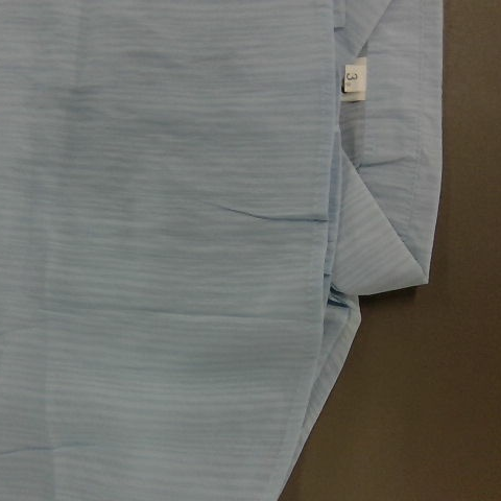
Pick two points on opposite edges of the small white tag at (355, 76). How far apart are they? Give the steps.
Real size ~ 2.4 cm
Endpoints: (353, 100), (357, 58)
Size in pixels = sqrt((357 - 353)**2 + (100 - 58)**2) = 42 px
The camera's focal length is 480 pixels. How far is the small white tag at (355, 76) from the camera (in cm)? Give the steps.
Depth = focal length * real size / size in pixels = 480 * 2.4 / 42 = 27.4 cm
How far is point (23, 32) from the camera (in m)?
0.29
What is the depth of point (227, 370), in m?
0.26
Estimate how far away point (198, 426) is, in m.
0.26
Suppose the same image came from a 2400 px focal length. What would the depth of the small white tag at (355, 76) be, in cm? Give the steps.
Depth = focal length * real size / size in pixels = 2400 * 2.4 / 42 = 137.1 cm
